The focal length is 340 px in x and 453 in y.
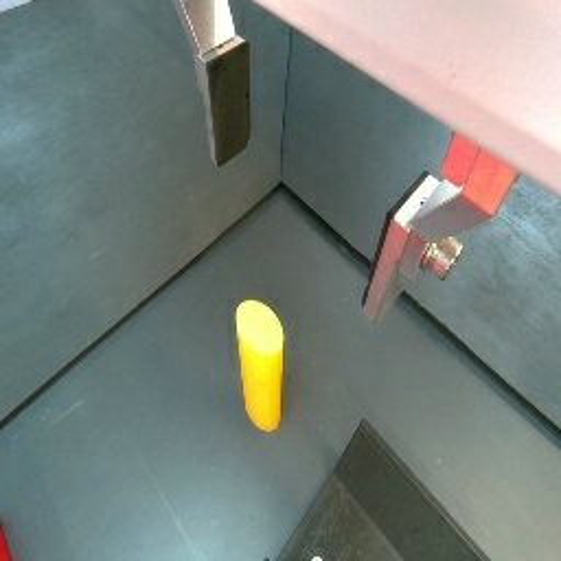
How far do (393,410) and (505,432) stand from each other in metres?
0.092

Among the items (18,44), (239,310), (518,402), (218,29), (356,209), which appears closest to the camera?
(218,29)

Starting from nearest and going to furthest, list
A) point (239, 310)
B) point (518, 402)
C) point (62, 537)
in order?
point (239, 310) < point (62, 537) < point (518, 402)

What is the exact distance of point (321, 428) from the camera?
28.4 centimetres

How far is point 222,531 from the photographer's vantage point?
0.816ft

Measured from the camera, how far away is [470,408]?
0.292 metres

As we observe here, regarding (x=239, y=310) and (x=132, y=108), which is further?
(x=132, y=108)

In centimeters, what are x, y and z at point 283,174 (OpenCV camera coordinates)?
(1.2, -9.7, 41.1)

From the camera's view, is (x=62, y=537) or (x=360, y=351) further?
(x=360, y=351)

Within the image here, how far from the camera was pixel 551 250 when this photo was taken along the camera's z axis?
0.909ft

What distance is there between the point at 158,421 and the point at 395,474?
0.615 feet

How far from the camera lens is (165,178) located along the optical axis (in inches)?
13.29

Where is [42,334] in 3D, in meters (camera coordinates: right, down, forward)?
(-0.197, 0.033, 0.290)

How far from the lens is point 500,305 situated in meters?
0.295

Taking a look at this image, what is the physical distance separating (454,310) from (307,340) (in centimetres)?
13.6

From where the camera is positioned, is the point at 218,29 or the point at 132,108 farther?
the point at 132,108

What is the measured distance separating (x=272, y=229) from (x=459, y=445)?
0.781ft

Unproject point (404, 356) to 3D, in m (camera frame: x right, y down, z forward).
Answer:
(0.120, 0.051, 0.315)

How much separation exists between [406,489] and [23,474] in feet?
0.947

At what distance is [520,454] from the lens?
10.80 inches

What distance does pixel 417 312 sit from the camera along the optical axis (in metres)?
0.337

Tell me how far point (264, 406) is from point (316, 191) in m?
0.207

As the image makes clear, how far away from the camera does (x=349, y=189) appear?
14.45 inches
